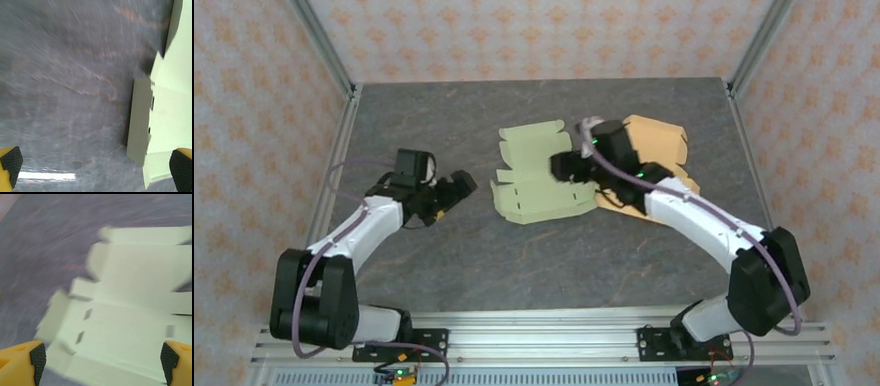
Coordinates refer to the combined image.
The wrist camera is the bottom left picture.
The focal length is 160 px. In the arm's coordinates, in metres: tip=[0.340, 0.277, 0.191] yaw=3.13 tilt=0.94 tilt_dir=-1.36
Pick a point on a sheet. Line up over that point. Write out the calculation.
Sheet: at (141, 314)
Going straight down, the gripper lands at: (136, 358)
Gap right in the picture ≈ 0.014 m
Gap up in the picture ≈ 0.070 m
Picture right, in the arm's axes = (cos(yaw), sin(yaw)) = (cos(3.13), sin(3.13)) = (-1.000, 0.012)
Picture up, in the arm's axes = (-sin(yaw), cos(yaw)) = (-0.012, -1.000)
Move = gap right × picture right + gap up × picture up = 0.014 × (-1.000, 0.012) + 0.070 × (-0.012, -1.000) = (-0.015, -0.070) m
New position = tip + move = (0.340, 0.277) + (-0.015, -0.070) = (0.325, 0.207) m
Distance to move = √((-0.015)² + (-0.070)²) = 0.072 m
Lined up before the move (within 0.02 m)? 0.072 ≥ 0.02, so no
